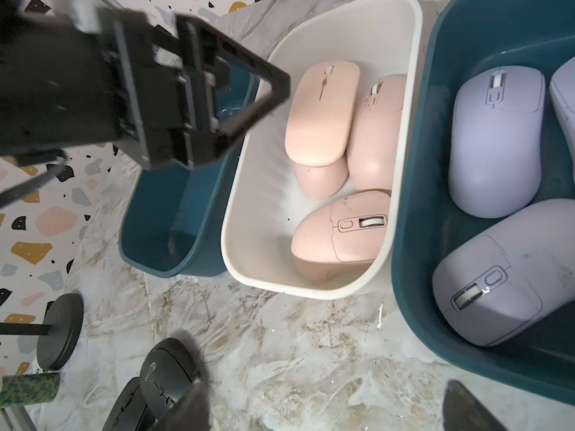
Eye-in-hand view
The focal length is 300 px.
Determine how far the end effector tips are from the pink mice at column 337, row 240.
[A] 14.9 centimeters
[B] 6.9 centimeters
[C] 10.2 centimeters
A
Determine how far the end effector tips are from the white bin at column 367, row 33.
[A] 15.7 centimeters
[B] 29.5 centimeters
B
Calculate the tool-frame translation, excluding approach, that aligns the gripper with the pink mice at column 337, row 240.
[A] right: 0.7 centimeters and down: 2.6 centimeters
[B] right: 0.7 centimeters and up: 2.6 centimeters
A
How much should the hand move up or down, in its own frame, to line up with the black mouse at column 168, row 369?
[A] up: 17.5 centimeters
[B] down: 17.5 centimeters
B
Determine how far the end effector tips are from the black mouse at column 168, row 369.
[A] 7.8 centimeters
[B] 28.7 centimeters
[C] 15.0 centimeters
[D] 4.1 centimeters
B
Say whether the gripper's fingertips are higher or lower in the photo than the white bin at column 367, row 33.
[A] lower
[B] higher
A
